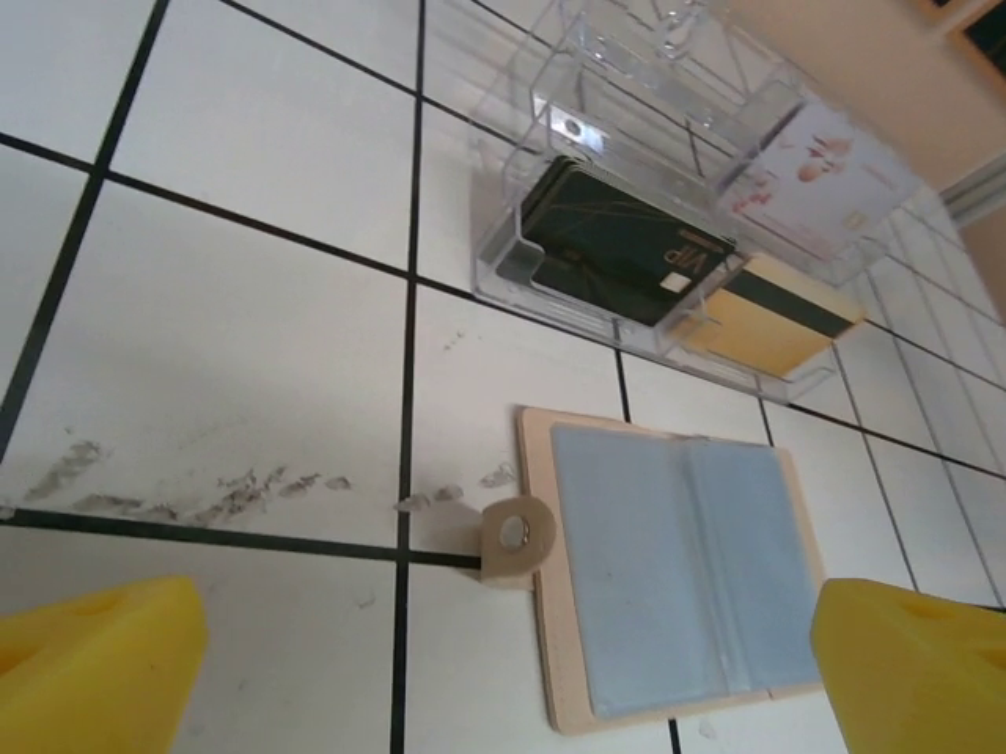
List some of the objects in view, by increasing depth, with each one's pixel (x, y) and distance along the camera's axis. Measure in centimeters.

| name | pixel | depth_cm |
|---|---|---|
| beige card holder | [524, 544] | 17.0 |
| black VIP card | [609, 248] | 24.1 |
| clear acrylic card organizer | [668, 98] | 42.1 |

